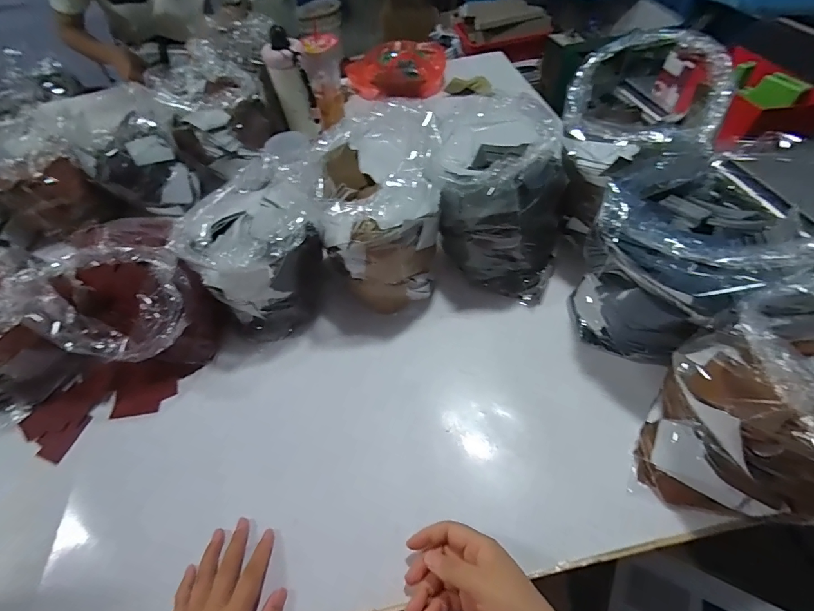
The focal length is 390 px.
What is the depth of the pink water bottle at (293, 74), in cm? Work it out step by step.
Edges: (275, 24), (301, 133)
True size ≈ 23.2 cm
Apparent size = √((301 − 275)² + (133 − 24)²) = 112 px
Distance from the camera = focal length × true size ÷ apparent size = 390 × 23.2 ÷ 112 = 80.8 cm
